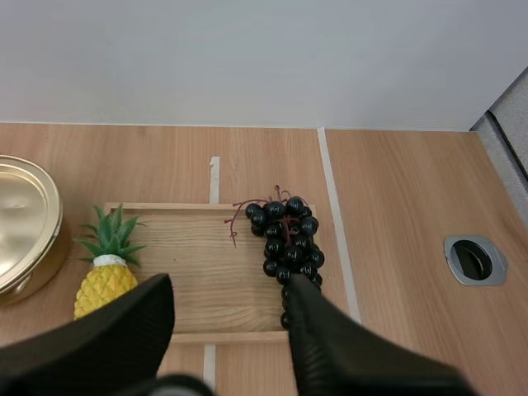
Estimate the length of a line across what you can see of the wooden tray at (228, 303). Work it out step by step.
Physical span ≈ 15.8 cm
Opposite edges: (203, 205), (207, 343)
Span in the image = √((207 - 203)² + (343 - 205)²) = 138 px
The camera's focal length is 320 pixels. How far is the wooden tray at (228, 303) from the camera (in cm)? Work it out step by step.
Depth = focal length · physical span / span in the image = 320 · 15.8 / 138 = 36.6 cm
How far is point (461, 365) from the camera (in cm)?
35.2
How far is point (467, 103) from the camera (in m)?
0.481
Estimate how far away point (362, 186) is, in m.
0.461
